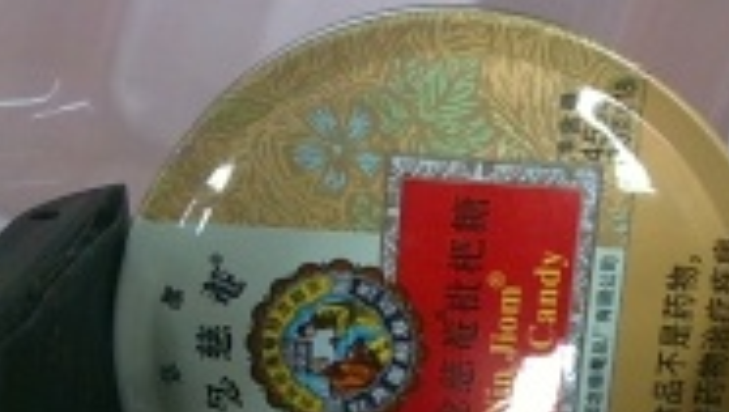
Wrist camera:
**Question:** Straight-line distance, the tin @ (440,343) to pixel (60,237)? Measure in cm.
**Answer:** 3.9 centimetres

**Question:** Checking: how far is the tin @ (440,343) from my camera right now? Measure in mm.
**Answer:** 86 millimetres

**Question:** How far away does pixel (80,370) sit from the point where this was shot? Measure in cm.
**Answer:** 8.1 centimetres

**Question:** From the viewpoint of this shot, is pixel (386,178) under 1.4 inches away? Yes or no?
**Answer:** No

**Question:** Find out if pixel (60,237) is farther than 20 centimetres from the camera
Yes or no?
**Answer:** No

